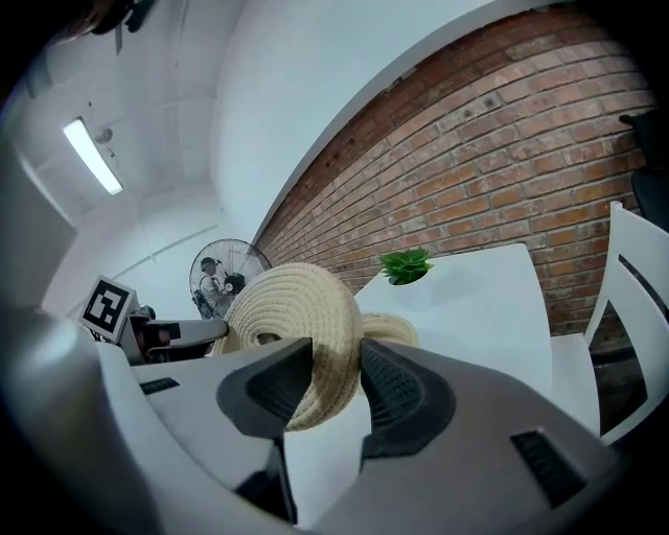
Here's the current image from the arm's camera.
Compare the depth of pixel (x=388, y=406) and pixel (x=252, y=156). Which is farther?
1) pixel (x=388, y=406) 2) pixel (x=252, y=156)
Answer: 2
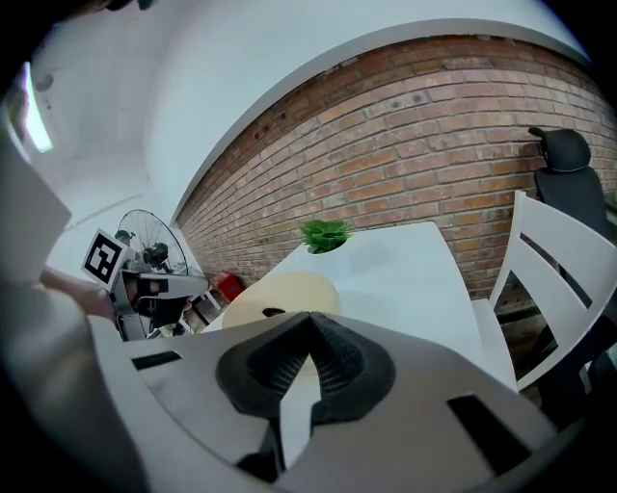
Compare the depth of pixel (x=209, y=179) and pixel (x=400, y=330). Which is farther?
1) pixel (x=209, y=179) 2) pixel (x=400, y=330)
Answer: 1
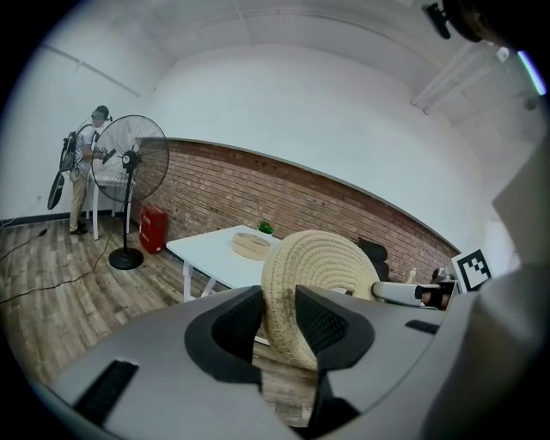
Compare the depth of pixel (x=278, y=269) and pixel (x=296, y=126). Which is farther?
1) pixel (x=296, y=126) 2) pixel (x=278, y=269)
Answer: 1
